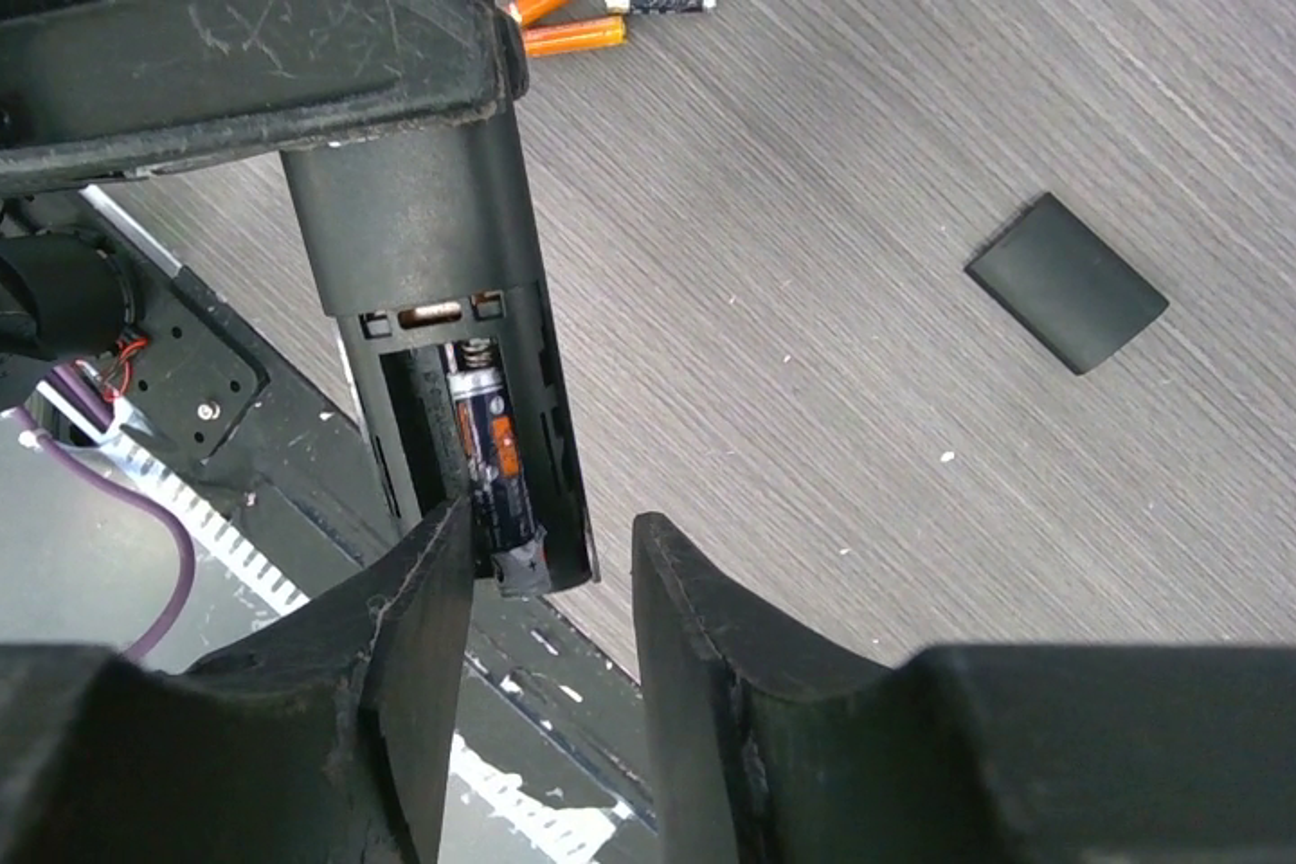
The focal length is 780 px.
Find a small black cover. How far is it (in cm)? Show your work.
Position in the image: (1073, 292)
Endpoints: (1005, 229), (1125, 340)
Size in pixels = sqrt((1125 - 1005)^2 + (340 - 229)^2) = 163 px
Real size: about 6.2 cm
Distance from the camera = focal length * real size / size in pixels = 780 * 6.2 / 163 = 29.7 cm
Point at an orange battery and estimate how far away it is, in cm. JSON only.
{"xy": [558, 36], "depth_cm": 30.7}
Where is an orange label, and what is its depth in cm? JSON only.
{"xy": [501, 422], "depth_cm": 14.0}
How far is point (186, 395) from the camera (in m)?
0.406
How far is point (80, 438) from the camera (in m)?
0.443
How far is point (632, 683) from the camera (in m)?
0.409
